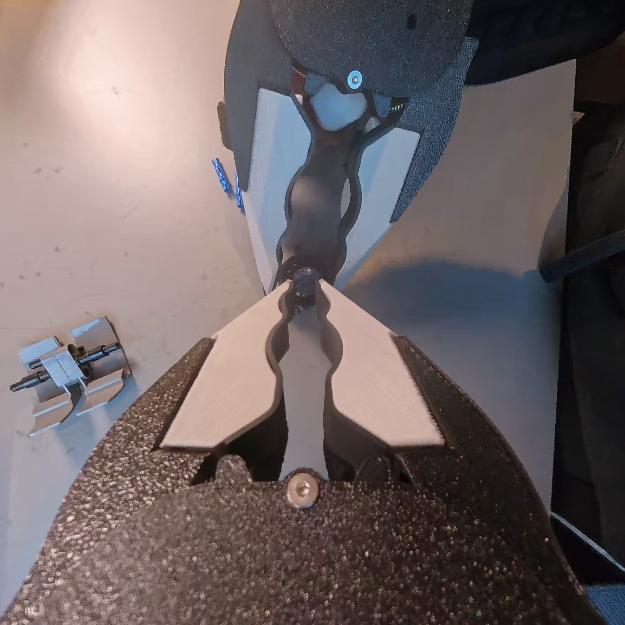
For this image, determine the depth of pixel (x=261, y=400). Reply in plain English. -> Seen from the camera, pixel (x=261, y=400) lies at a depth of 7.4cm.
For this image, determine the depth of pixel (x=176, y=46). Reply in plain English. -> Seen from the camera, pixel (x=176, y=46) lies at a depth of 20.0cm.
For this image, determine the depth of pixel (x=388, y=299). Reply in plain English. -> Seen from the camera, pixel (x=388, y=299) lies at a depth of 19.5cm.
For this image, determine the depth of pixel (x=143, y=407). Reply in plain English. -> Seen from the camera, pixel (x=143, y=407) lies at a depth of 7.2cm.
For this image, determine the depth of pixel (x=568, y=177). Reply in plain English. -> Seen from the camera, pixel (x=568, y=177) lies at a depth of 21.1cm.
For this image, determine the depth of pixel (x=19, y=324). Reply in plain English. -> Seen from the camera, pixel (x=19, y=324) lies at a depth of 17.7cm.
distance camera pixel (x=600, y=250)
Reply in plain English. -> Seen from the camera, pixel (x=600, y=250) lies at a depth of 16.0cm.
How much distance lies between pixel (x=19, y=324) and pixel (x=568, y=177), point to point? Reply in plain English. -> The segment joining pixel (x=19, y=324) and pixel (x=568, y=177) has a length of 39.6cm.
